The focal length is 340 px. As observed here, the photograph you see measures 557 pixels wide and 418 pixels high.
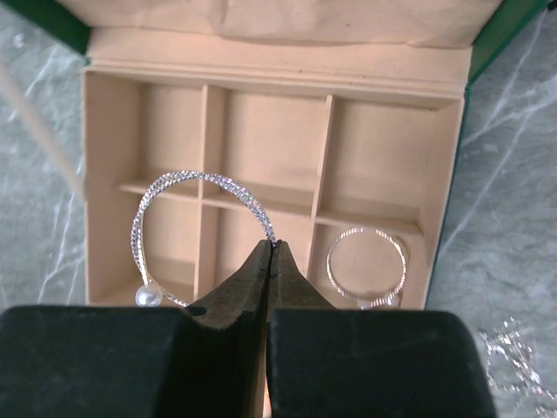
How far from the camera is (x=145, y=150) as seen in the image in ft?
0.902

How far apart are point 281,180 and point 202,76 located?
0.305 ft

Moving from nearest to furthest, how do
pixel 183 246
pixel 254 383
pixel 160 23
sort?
pixel 254 383 < pixel 160 23 < pixel 183 246

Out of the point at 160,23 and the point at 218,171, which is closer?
the point at 160,23

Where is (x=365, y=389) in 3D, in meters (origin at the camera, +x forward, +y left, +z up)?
(0.029, -0.007, -0.016)

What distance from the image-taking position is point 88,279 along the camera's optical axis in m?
0.237

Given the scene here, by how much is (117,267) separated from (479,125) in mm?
281

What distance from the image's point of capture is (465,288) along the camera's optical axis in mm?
249

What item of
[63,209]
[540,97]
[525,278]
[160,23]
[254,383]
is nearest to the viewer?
[254,383]

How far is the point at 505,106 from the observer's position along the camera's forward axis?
0.726ft

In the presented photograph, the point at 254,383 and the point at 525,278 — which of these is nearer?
the point at 254,383

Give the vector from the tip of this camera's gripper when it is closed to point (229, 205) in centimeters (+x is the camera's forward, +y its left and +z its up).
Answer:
(8.9, 3.3, 2.0)

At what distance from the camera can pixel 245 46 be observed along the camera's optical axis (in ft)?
0.627

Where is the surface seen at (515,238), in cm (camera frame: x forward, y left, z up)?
(23.5, -16.0, -2.2)

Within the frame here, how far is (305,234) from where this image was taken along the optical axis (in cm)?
26.2

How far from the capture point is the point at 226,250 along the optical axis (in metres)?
0.276

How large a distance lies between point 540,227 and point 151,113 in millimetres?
295

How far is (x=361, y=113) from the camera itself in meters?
0.235

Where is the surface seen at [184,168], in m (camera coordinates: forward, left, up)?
(0.274, 0.080, 0.031)

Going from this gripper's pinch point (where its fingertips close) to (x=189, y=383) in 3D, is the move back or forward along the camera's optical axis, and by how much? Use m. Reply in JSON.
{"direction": "back", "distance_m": 0.111}

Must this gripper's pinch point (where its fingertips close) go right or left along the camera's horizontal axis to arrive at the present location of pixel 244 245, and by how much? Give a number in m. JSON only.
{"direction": "left", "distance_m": 0.027}

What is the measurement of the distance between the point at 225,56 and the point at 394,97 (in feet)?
0.325

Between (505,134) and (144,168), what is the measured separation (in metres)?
0.267

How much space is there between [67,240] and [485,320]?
35.9 centimetres

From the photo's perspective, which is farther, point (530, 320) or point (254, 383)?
point (530, 320)

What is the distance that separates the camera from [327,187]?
24.9cm

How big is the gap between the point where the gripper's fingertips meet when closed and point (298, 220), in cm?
11.2
